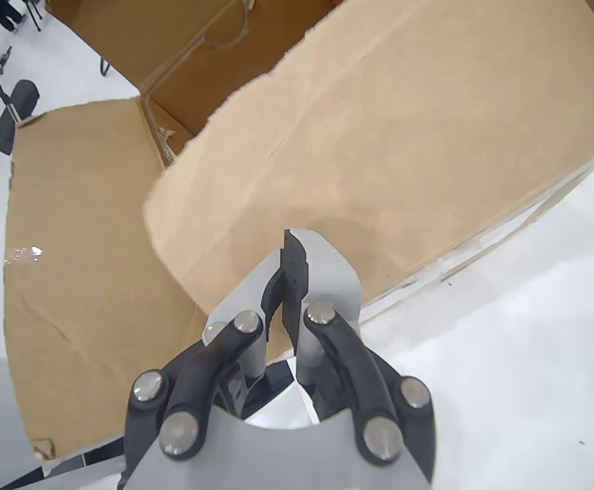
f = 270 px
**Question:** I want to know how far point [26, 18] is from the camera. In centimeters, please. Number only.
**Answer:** 312.0

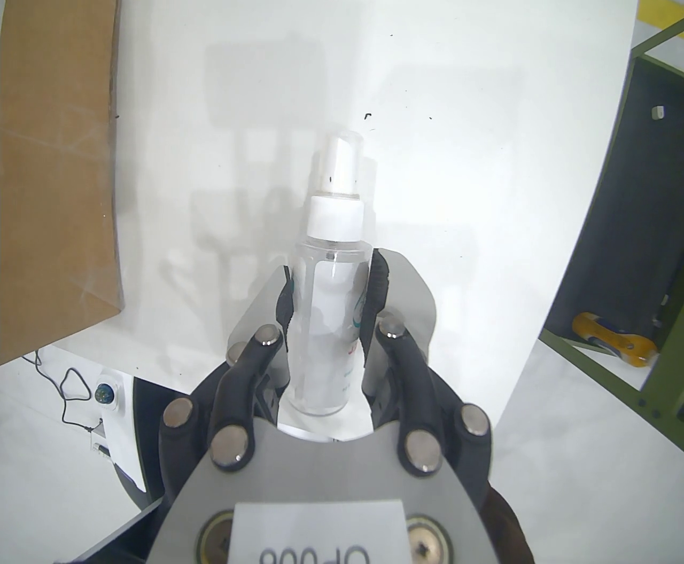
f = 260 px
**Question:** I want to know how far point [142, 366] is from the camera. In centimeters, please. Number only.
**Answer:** 20.0

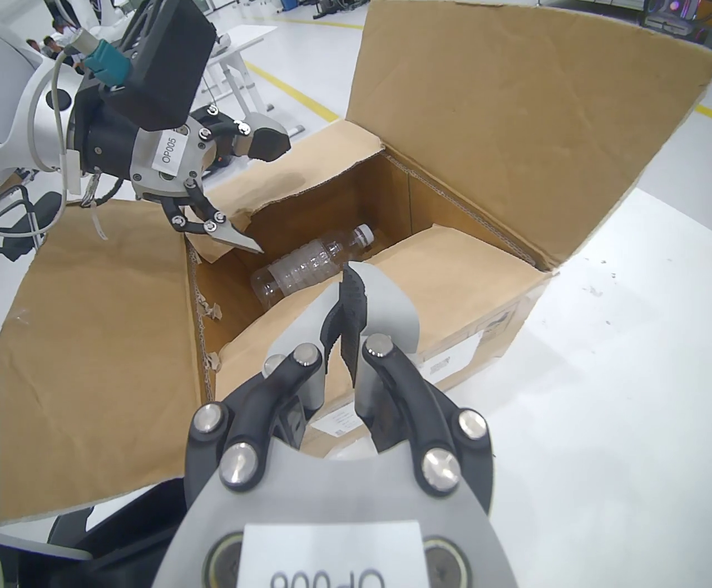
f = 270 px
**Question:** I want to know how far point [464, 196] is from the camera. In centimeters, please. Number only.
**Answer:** 21.3

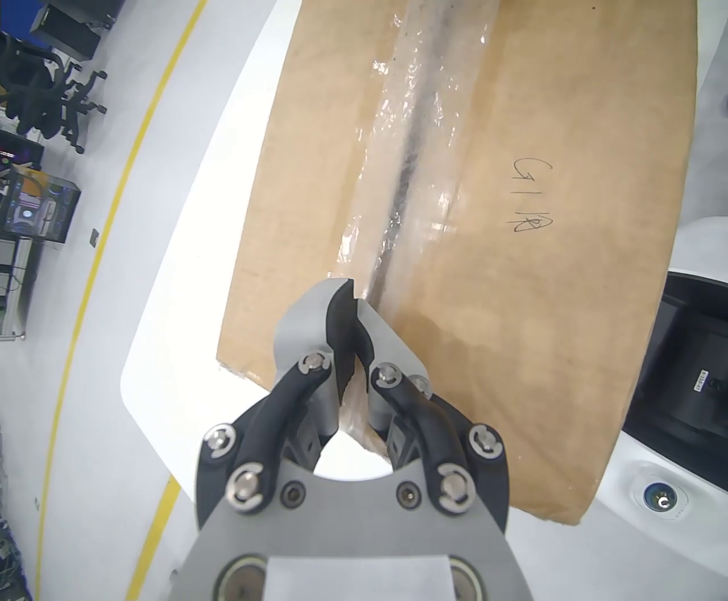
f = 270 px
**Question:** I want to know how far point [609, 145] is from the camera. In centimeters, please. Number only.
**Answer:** 11.6

